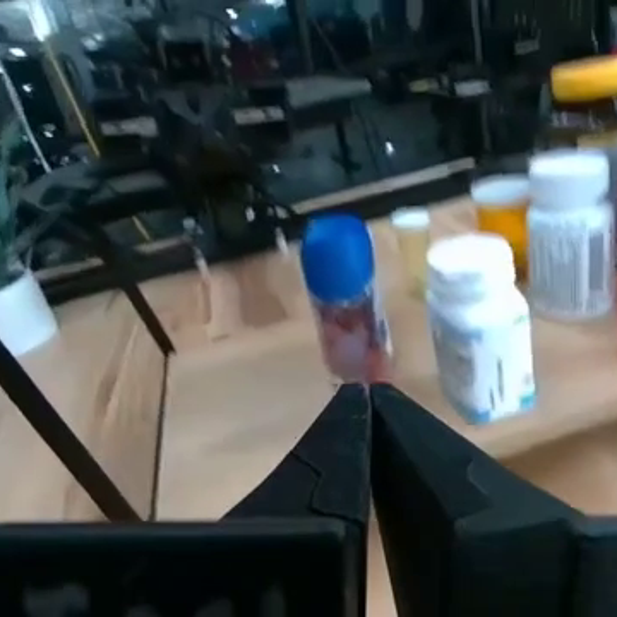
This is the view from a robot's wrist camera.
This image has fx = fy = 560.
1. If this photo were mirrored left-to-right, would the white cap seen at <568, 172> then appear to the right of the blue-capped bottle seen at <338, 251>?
no
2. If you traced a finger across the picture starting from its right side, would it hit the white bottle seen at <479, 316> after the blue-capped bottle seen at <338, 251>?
no
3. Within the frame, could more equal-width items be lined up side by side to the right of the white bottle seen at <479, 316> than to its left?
no
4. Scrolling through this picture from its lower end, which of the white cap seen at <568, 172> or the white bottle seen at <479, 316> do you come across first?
the white bottle
